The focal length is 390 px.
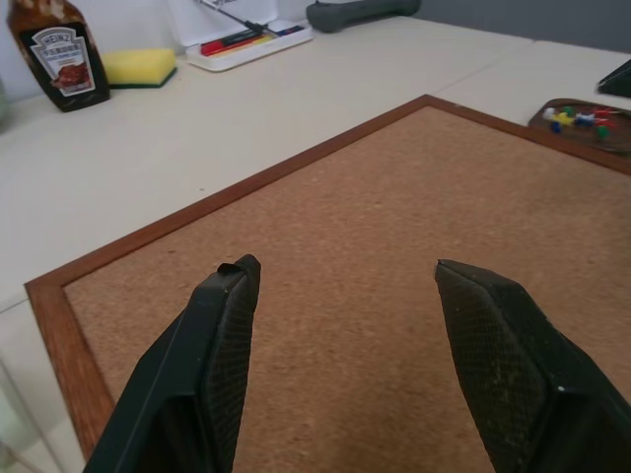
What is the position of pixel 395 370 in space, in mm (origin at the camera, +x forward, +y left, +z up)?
(185, -38, -62)

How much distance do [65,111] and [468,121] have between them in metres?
0.472

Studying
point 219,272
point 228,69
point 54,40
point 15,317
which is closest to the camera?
point 219,272

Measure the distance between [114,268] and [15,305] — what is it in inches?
2.51

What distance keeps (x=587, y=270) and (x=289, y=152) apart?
251 millimetres

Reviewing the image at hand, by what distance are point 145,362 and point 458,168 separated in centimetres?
29.4

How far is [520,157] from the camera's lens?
0.316 meters

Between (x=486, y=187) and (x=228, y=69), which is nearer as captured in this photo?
(x=486, y=187)

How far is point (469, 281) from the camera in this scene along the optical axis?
3.27 inches

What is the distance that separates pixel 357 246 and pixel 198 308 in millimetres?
183

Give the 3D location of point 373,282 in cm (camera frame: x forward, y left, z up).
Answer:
(22.6, -3.3, -2.5)

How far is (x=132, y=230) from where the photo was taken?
0.293 meters

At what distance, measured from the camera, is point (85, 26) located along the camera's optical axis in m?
0.448

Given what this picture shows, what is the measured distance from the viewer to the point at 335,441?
162 mm

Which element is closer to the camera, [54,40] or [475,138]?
[475,138]

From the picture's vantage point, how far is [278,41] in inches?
23.91

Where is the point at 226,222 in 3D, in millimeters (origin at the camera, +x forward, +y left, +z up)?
(277, 65, 13)

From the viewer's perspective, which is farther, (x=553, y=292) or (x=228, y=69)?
(x=228, y=69)

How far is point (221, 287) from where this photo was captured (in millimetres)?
79

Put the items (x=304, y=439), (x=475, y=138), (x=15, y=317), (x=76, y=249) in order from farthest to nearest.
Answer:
(x=475, y=138)
(x=76, y=249)
(x=15, y=317)
(x=304, y=439)

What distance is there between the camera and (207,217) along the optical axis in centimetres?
28.2

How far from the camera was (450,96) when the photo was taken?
17.20 inches

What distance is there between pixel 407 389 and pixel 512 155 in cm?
23.2
